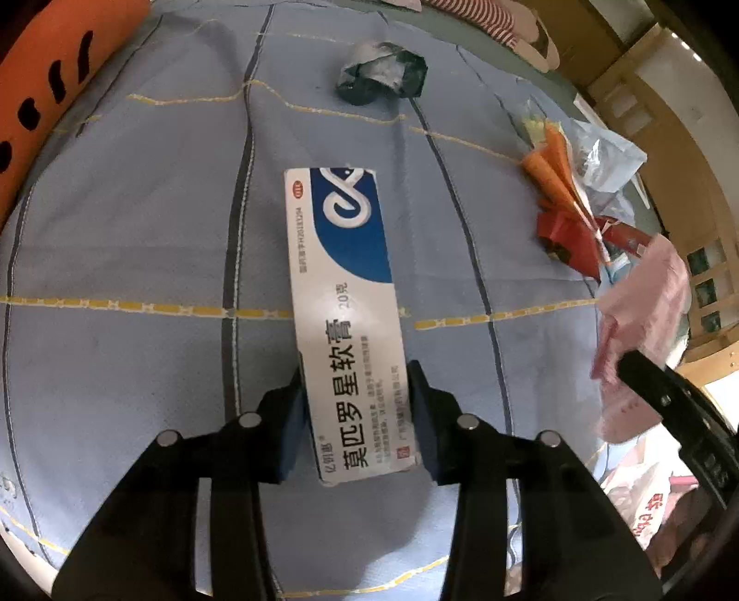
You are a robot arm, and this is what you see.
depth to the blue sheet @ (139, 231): 114 mm.
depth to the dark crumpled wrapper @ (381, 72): 163 mm.
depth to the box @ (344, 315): 106 mm.
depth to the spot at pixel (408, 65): 162 mm.
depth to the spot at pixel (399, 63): 160 mm.
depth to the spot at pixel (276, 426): 76 mm.
